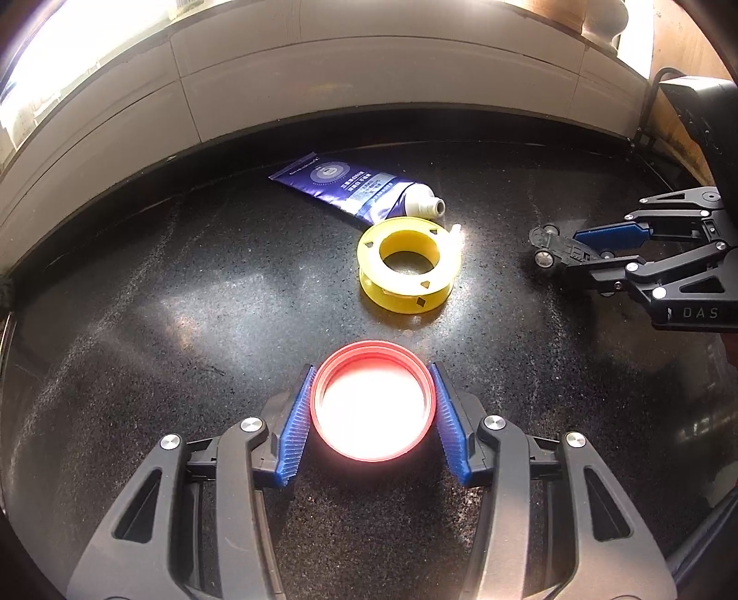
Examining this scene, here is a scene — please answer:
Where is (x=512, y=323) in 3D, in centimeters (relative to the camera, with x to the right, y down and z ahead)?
(8.0, 1.4, 14.5)

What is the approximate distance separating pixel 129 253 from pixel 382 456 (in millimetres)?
266

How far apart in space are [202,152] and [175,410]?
22.2 centimetres

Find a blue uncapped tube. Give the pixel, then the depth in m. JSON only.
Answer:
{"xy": [355, 186], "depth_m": 0.194}

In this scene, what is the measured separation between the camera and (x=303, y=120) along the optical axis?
0.214 meters

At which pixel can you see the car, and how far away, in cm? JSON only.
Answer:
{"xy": [556, 251], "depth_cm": 14.8}

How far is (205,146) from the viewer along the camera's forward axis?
205 millimetres

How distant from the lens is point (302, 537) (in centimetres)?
9.0

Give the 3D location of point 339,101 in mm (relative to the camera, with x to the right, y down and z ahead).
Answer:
(-29, -186, 219)

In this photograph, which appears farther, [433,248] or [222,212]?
[222,212]

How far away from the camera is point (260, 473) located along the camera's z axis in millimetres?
61

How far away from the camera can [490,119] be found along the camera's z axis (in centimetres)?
24.3

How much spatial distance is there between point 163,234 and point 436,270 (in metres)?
0.226

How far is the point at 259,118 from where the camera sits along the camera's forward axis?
21.2 centimetres

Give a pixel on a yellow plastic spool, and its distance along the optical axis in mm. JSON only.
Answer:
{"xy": [408, 265], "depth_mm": 167}

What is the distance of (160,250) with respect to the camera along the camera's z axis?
186 millimetres

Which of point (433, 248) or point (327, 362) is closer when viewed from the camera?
point (327, 362)

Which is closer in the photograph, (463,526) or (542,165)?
(463,526)

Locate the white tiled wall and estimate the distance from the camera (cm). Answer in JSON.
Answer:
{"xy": [369, 83], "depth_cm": 20.8}

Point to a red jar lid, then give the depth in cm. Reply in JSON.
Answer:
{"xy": [371, 400], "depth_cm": 11.2}

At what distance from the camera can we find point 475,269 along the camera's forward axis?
166mm

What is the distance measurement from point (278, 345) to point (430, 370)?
78mm
